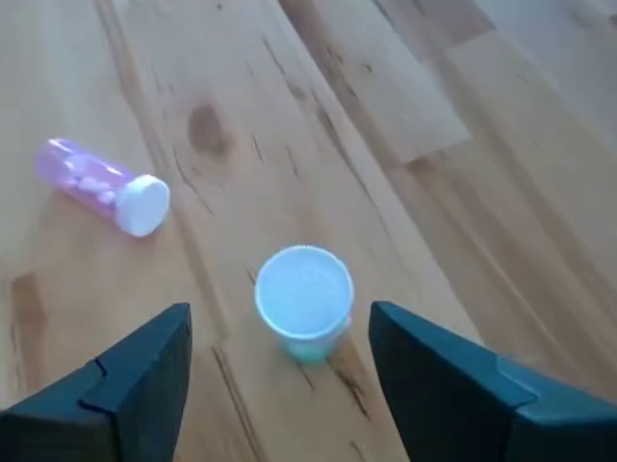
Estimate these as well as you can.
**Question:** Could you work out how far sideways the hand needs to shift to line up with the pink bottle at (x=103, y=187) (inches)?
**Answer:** The side-to-side move that centers the gripper on the pink bottle at (x=103, y=187) is 2.9 in left.

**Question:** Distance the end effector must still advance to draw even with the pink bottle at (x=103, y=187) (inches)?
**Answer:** To be level with the pink bottle at (x=103, y=187), the gripper must still advance 3.7 in.

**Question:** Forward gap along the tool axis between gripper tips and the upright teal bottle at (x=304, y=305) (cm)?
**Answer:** The forward distance from the fingertips along the gripper's pointing direction to the upright teal bottle at (x=304, y=305) is 0.8 cm.

